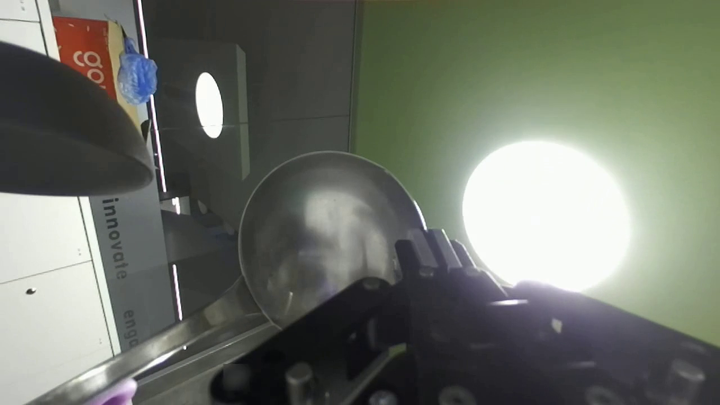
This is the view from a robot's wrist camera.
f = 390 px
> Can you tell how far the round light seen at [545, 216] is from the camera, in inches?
about 60.2 inches
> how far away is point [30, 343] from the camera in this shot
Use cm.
about 136.9 centimeters
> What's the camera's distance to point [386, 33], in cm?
about 242.2 centimeters
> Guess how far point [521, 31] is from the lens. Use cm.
about 173.9 centimeters
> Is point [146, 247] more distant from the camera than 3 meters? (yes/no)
no
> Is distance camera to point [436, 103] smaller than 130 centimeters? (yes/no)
no
